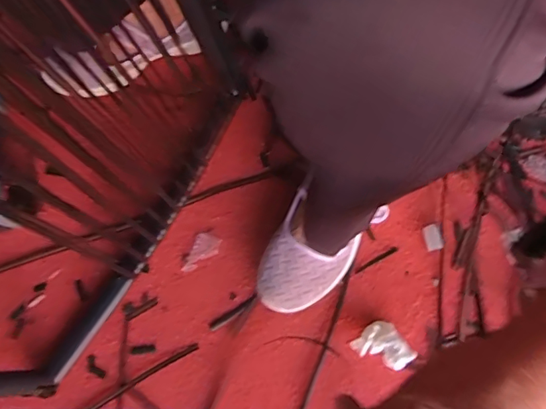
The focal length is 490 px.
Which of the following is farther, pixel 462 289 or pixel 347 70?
pixel 462 289

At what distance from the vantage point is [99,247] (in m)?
0.648

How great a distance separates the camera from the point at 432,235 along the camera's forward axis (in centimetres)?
62.3

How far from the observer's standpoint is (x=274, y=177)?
655 millimetres

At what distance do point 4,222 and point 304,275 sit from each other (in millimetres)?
379

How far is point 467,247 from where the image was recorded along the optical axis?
2.061 ft

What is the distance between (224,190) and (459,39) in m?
0.509

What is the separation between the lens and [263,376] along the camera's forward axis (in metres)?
0.604

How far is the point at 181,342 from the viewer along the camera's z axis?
0.617 meters

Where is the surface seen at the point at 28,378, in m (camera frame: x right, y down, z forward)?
(-0.275, 0.196, 0.557)

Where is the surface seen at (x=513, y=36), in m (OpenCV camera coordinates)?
(0.087, -0.061, 0.176)

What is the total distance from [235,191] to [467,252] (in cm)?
31.2

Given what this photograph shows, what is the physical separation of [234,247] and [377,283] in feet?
0.619

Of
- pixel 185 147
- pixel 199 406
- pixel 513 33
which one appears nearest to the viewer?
pixel 513 33

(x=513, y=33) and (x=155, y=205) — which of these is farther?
(x=155, y=205)

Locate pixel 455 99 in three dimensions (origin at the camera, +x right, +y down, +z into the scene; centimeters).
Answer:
(7.0, -4.0, 18.6)

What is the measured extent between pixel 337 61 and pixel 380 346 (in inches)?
18.22

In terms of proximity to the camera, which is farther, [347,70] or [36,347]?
[36,347]

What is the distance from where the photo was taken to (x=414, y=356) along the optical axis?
1.882ft

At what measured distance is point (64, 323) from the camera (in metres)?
0.635

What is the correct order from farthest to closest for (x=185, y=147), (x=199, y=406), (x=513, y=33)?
1. (x=185, y=147)
2. (x=199, y=406)
3. (x=513, y=33)

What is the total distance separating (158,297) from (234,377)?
0.140 metres

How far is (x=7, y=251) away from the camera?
25.94 inches
